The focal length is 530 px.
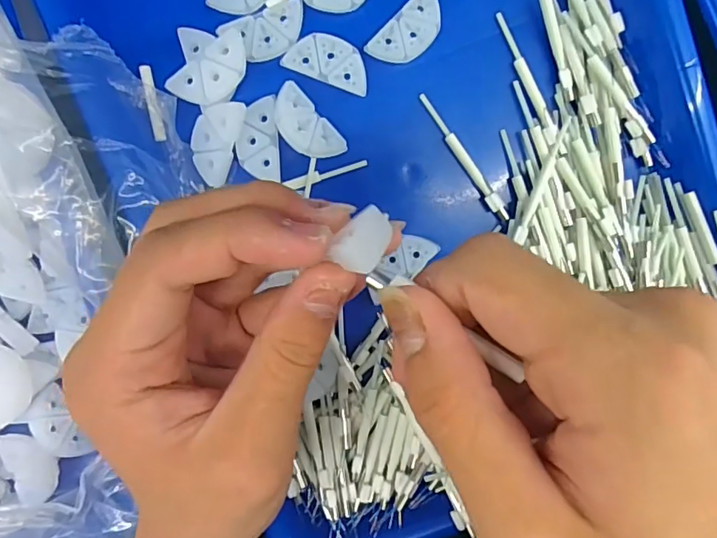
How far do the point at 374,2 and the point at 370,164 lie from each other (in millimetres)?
71

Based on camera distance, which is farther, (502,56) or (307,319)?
(502,56)

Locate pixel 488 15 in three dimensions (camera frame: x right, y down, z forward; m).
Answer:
(0.059, -0.115, 0.241)

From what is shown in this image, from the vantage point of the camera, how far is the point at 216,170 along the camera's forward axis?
9.44 inches

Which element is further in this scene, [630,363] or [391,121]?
[391,121]

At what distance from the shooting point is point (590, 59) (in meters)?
0.235

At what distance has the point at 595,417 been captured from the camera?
0.357 feet

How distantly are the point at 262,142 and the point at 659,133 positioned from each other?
181 millimetres

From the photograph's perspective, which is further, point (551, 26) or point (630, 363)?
point (551, 26)

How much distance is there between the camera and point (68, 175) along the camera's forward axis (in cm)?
20.9

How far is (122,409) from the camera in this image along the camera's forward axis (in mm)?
146

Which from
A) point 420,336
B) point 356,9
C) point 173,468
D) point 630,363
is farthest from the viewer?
point 356,9

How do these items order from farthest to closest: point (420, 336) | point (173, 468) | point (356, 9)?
point (356, 9)
point (173, 468)
point (420, 336)

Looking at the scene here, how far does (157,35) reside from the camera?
10.28 inches

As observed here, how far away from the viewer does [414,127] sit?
9.76 inches

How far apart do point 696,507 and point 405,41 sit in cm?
20.4

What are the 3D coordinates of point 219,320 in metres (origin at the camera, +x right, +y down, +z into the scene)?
(-0.048, 0.018, 0.181)

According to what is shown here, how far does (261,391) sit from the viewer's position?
0.146 meters

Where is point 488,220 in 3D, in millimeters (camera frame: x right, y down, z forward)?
(62, -23, 252)

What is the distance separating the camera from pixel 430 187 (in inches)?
10.03

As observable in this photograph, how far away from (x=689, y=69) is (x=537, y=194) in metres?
0.078

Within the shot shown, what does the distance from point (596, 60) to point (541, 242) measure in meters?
0.083

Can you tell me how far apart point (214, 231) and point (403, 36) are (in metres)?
0.152
